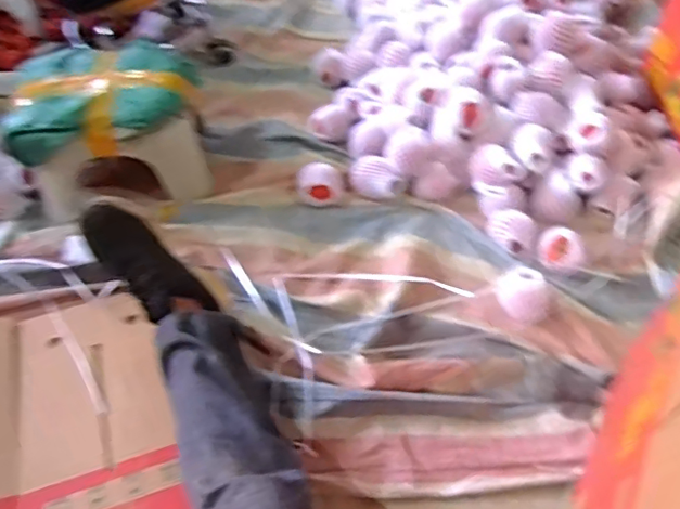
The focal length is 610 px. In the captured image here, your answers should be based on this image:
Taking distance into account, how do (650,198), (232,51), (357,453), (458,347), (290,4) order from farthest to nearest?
(290,4), (232,51), (650,198), (458,347), (357,453)

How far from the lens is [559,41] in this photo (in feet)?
3.75

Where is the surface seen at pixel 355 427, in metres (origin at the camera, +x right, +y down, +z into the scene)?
(0.021, 0.237, 0.839)

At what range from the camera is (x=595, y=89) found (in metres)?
1.12

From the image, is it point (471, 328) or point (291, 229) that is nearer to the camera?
point (471, 328)

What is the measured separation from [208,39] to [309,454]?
985 mm

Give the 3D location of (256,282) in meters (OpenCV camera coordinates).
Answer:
(-0.136, 0.045, 1.004)

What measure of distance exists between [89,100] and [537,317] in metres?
0.80

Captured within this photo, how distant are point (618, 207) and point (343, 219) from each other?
488mm

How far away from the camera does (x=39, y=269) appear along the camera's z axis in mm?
938

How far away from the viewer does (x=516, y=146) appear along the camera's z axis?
1092 millimetres

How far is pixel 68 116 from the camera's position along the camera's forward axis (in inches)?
38.95

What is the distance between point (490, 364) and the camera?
3.073 ft

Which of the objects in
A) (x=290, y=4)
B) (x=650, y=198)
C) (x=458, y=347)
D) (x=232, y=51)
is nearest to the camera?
(x=458, y=347)

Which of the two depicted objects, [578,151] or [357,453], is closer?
[357,453]

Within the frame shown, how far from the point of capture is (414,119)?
115.6 cm

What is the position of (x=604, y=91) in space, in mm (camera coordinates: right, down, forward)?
(492, -303, 1127)

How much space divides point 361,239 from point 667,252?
498mm

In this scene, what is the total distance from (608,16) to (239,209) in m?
1.06

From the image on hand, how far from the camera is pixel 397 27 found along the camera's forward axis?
1.32 meters

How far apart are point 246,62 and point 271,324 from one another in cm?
74.2

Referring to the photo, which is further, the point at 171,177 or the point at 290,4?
the point at 290,4

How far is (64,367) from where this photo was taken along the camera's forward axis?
92.5cm
